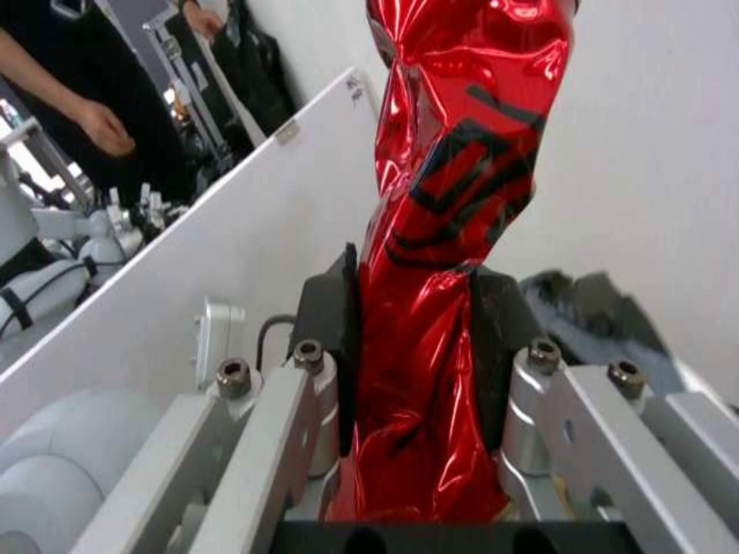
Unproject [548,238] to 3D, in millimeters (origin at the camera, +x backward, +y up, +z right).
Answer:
(-564, 45, 268)

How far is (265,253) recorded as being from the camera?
2.344 ft

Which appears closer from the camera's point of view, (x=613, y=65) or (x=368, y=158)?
(x=613, y=65)

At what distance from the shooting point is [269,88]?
1.084 m

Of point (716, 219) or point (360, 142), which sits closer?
point (716, 219)

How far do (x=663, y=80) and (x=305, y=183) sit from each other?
1.817 ft

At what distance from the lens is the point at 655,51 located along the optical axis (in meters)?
0.331

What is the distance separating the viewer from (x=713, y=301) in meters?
0.405

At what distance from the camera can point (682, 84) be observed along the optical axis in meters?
0.327

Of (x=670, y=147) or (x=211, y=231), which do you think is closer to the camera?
(x=670, y=147)

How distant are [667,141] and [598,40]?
0.098m

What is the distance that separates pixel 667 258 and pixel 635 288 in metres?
0.062

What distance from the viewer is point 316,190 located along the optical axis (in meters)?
0.747

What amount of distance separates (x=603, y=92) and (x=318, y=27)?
605mm

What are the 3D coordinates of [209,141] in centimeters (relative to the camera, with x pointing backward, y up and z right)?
(-220.4, 60.1, -93.3)

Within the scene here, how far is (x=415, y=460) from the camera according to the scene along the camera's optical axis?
0.383ft

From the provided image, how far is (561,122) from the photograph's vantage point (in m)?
0.443
